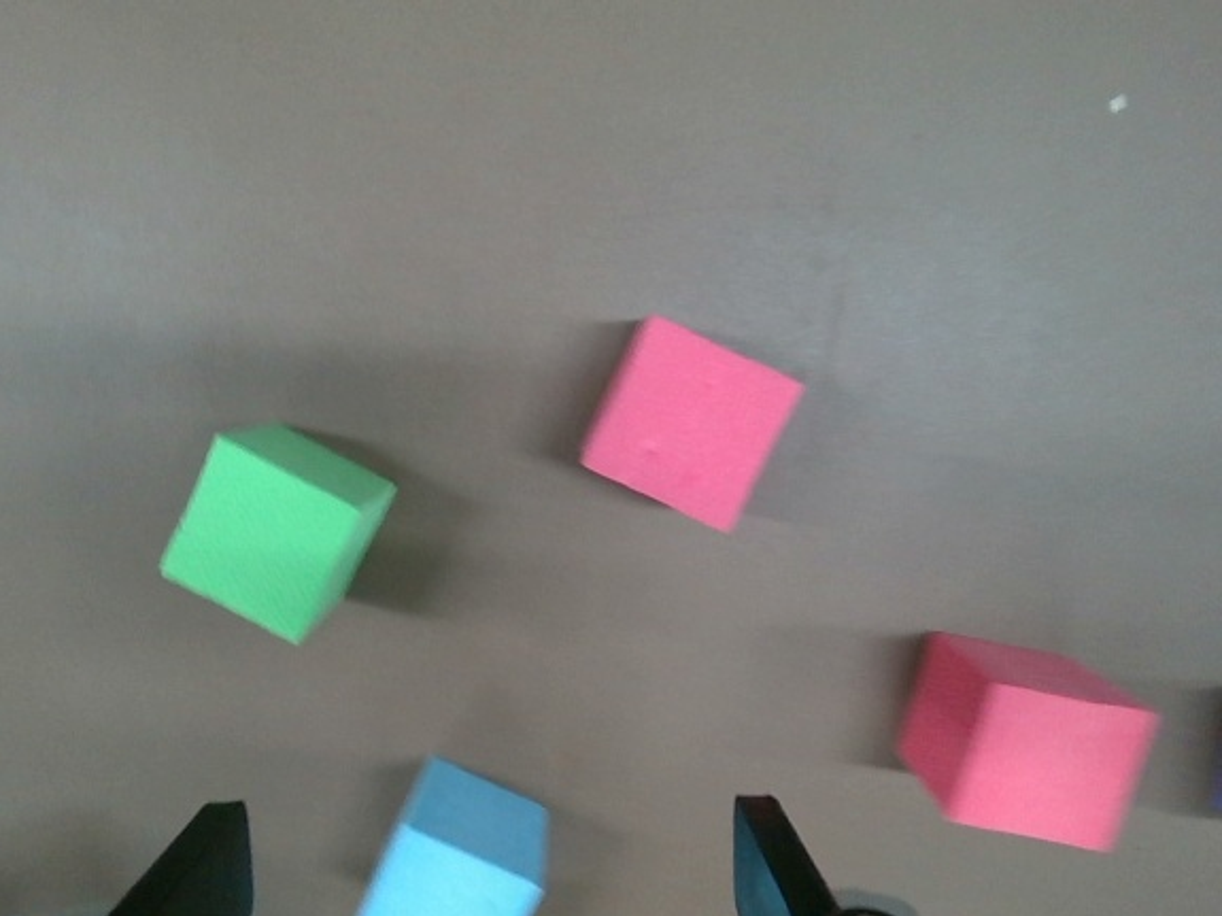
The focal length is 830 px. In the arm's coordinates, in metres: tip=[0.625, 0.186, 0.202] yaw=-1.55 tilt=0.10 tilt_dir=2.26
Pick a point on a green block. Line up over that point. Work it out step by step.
Green block: pixel (283, 515)
Going straight down, the gripper lands at: (555, 563)
Error right in the image ~ -0.097 m
Error up in the image ~ 0.034 m
Image right, in the arm's axes = (cos(yaw), sin(yaw)) = (cos(-1.55), sin(-1.55)) = (0.021, -1.000)
Image up, in the arm's axes = (-sin(yaw), cos(yaw)) = (1.000, 0.021)
Move = error right * image right + error up * image up = -0.097 * (0.021, -1.000) + 0.034 * (1.000, 0.021) = (0.032, 0.098) m
Target = tip + move = (0.625, 0.186) + (0.032, 0.098) = (0.657, 0.284) m
Length of the move = sqrt(0.032**2 + 0.098**2) = 0.103 m
Lined up to begin with (within 0.02 m)? 0.103 >= 0.02, so no
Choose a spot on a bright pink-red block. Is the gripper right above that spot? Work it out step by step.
Bright pink-red block: pixel (691, 419)
Going straight down, the gripper lands at: (555, 563)
Error right in the image ~ 0.053 m
Error up in the image ~ 0.067 m
Image right, in the arm's axes = (cos(yaw), sin(yaw)) = (cos(-1.55), sin(-1.55)) = (0.021, -1.000)
Image up, in the arm's axes = (-sin(yaw), cos(yaw)) = (1.000, 0.021)
Move = error right * image right + error up * image up = 0.053 * (0.021, -1.000) + 0.067 * (1.000, 0.021) = (0.068, -0.052) m
Target = tip + move = (0.625, 0.186) + (0.068, -0.052) = (0.693, 0.134) m
Length of the move = sqrt(0.068**2 + (-0.052)**2) = 0.086 m
Lined up (within 0.02 m)? 0.086 >= 0.02, so no
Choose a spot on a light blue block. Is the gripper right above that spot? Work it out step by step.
Light blue block: pixel (453, 893)
Going straight down, the gripper lands at: (555, 563)
Error right in the image ~ -0.041 m
Error up in the image ~ -0.126 m
Image right, in the arm's axes = (cos(yaw), sin(yaw)) = (cos(-1.55), sin(-1.55)) = (0.021, -1.000)
Image up, in the arm's axes = (-sin(yaw), cos(yaw)) = (1.000, 0.021)
Move = error right * image right + error up * image up = -0.041 * (0.021, -1.000) + (-0.126) * (1.000, 0.021) = (-0.127, 0.038) m
Target = tip + move = (0.625, 0.186) + (-0.127, 0.038) = (0.498, 0.224) m
Length of the move = sqrt((-0.127)**2 + 0.038**2) = 0.133 m
Lined up (within 0.02 m)? 0.133 >= 0.02, so no
